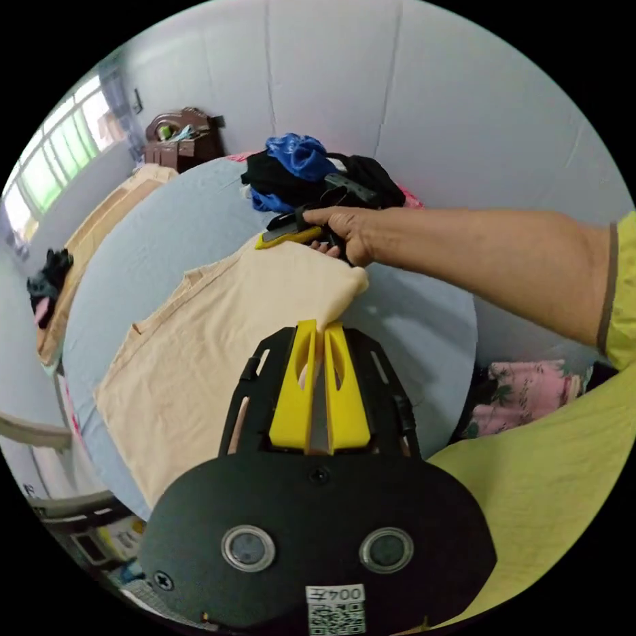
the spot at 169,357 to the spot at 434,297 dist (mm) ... 675
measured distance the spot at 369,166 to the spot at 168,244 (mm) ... 780
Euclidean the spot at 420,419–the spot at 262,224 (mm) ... 669
